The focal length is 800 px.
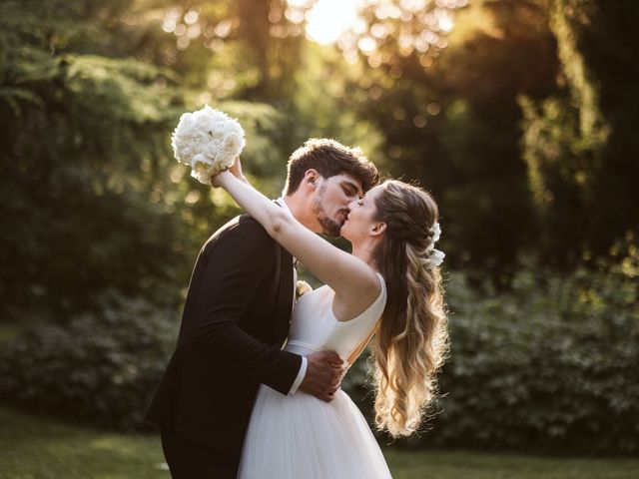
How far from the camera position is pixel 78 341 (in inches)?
378

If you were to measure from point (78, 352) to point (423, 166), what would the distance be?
20343 millimetres

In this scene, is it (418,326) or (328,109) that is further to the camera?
(328,109)

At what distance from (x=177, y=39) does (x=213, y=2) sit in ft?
18.6

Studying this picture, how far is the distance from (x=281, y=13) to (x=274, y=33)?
0.50m

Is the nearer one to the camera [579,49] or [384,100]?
[579,49]

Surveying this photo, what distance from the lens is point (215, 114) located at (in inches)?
123

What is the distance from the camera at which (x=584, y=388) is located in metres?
7.32

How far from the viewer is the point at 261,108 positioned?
934 centimetres

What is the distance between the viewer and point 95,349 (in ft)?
30.9

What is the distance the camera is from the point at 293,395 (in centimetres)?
315

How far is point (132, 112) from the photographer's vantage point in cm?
732

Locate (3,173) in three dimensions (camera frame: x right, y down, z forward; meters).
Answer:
(-3.74, -0.79, 9.46)

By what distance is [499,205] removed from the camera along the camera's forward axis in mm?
21266

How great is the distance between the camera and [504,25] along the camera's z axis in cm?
2047

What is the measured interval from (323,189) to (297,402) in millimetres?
919

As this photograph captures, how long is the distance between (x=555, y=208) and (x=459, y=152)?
957cm

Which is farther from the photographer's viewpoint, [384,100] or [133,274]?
[384,100]

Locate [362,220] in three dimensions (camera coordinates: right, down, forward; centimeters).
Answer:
(18, -8, 332)

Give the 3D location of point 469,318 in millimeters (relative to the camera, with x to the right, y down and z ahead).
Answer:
(1647, 870, 8766)

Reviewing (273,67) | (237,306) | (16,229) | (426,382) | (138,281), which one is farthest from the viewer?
(273,67)

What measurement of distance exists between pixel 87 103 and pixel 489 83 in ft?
53.8

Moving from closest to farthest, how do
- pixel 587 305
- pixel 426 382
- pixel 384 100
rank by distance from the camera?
pixel 426 382
pixel 587 305
pixel 384 100
